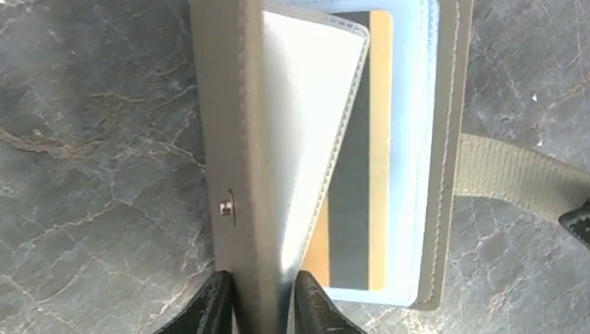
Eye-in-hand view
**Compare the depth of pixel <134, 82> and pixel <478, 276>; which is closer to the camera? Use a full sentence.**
When pixel <134, 82> and pixel <478, 276> are compared by distance to the camera, the closer is pixel <134, 82>.

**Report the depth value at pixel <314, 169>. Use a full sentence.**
In this image, the depth of pixel <314, 169> is roughly 12.8 cm.

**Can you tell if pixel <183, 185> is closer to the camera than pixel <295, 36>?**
No

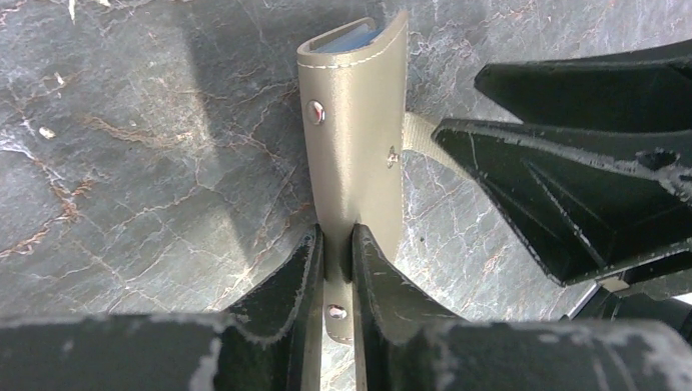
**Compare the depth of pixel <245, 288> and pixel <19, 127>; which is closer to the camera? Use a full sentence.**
When pixel <245, 288> and pixel <19, 127> are compared by distance to the camera, the closer is pixel <19, 127>.

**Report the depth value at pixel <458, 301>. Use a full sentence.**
In this image, the depth of pixel <458, 301> is roughly 27.4 cm.

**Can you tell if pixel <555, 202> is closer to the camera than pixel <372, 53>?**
No

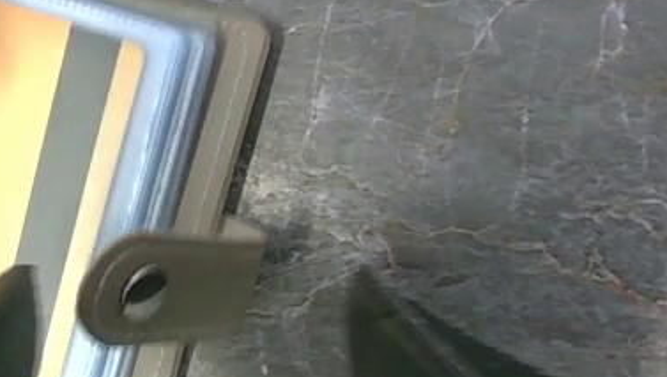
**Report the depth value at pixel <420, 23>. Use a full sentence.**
In this image, the depth of pixel <420, 23> is roughly 15.2 cm.

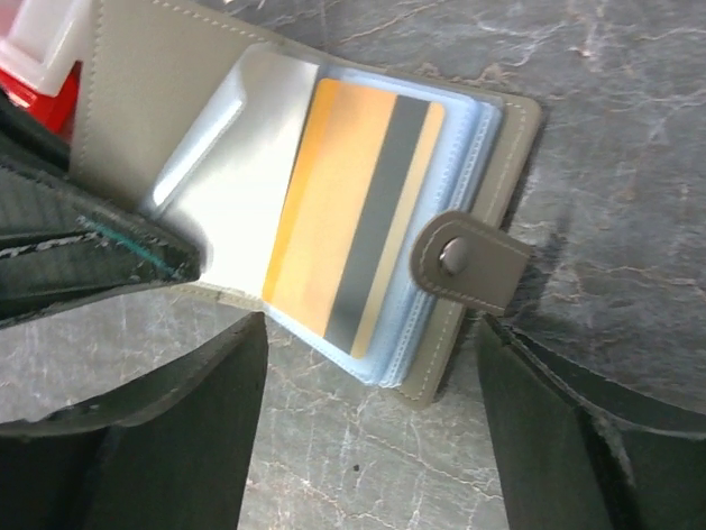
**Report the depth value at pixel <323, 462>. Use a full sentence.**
In this image, the depth of pixel <323, 462> is roughly 19.1 cm.

